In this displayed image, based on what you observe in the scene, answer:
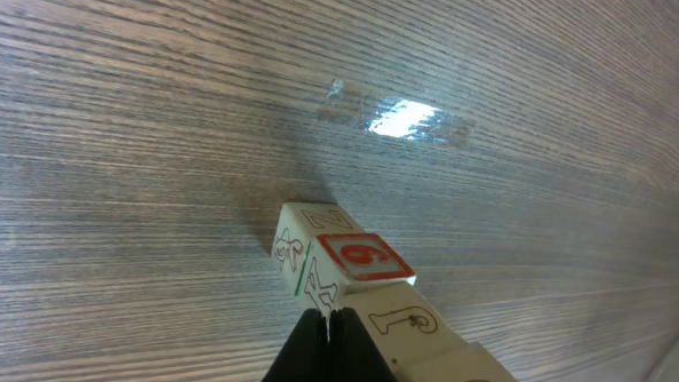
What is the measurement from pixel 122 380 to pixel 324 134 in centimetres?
14.4

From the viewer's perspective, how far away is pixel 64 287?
13.5 cm

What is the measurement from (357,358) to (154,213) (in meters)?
0.106

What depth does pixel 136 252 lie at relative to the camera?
0.142 m

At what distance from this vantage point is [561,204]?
27.4 centimetres

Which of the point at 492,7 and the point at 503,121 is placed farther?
the point at 503,121

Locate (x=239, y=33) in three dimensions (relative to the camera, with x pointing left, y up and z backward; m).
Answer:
(0.034, 0.054, -0.126)

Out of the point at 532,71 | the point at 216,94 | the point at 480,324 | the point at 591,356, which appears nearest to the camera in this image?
the point at 216,94

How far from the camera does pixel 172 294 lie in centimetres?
15.7

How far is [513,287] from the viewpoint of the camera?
0.297m

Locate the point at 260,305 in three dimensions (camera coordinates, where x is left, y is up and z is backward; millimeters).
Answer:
(40, -57, -183)

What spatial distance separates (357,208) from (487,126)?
0.085 metres

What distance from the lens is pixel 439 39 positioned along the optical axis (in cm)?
16.4

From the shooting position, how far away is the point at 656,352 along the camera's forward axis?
0.643m

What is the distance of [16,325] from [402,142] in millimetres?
173

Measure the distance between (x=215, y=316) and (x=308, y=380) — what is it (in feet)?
0.419

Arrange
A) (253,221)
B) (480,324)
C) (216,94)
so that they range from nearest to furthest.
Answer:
(216,94) → (253,221) → (480,324)

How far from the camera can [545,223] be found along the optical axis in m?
0.276

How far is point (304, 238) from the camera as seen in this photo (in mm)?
142

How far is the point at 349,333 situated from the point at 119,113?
101 millimetres

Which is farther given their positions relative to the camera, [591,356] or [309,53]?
[591,356]

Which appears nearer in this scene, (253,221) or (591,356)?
(253,221)

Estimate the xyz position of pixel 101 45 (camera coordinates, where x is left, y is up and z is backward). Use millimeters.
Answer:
(72, 44, -110)
